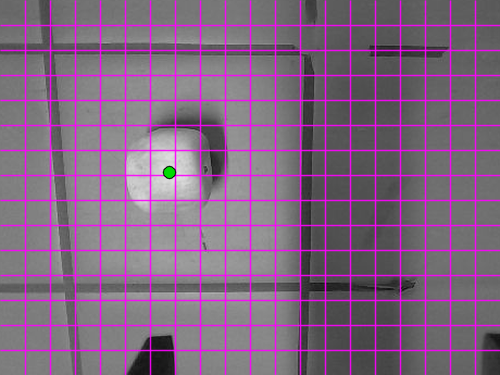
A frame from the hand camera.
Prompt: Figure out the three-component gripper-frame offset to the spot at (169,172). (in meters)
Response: left: 0.114, up: 0.020, forward: 0.256

